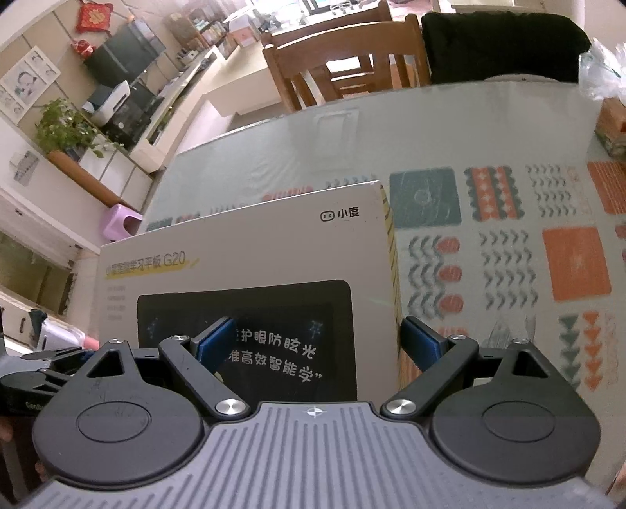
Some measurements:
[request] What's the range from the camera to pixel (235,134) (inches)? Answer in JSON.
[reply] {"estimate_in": 25.5}
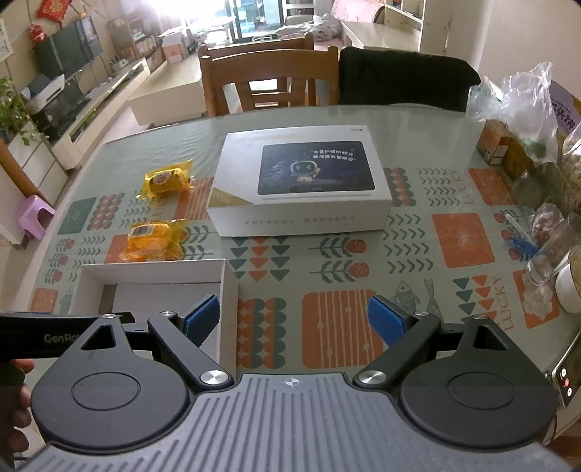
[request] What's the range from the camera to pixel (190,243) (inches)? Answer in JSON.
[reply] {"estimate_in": 15.9}
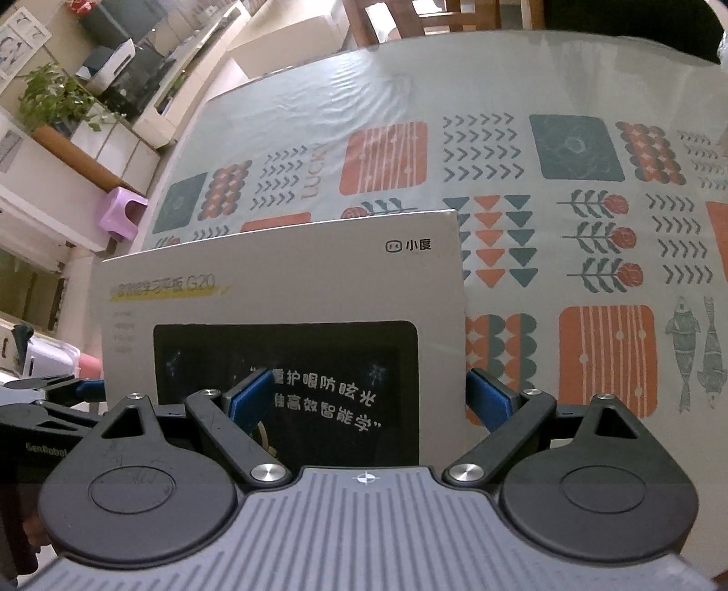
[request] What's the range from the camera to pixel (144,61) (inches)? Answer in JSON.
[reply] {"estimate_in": 67.5}
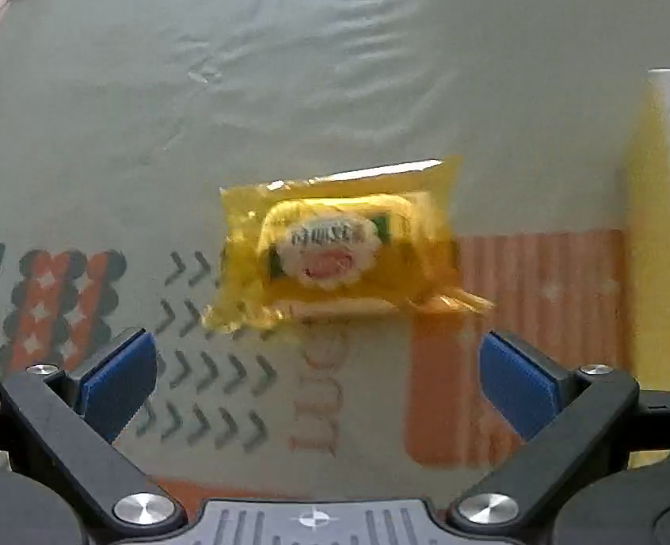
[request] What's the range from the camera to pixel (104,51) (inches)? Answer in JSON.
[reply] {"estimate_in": 14.0}
